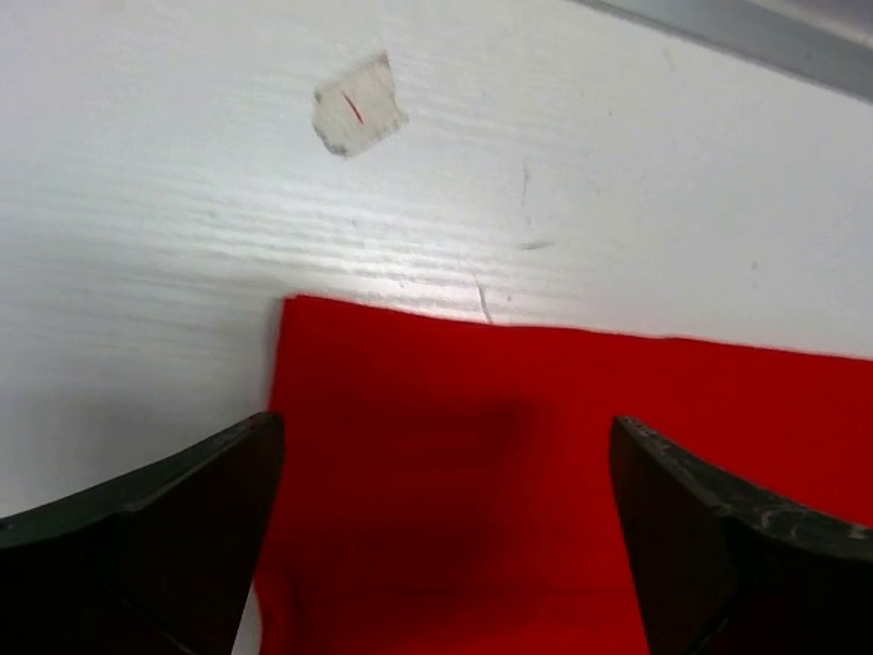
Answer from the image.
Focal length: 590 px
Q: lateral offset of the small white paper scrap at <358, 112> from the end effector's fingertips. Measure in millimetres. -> 27 mm left
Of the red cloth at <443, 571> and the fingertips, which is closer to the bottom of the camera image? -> the red cloth at <443, 571>
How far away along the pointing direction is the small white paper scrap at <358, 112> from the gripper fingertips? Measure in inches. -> approximately 3.4 in
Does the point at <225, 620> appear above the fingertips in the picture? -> no
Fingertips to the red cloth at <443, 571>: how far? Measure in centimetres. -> approximately 6.4 cm
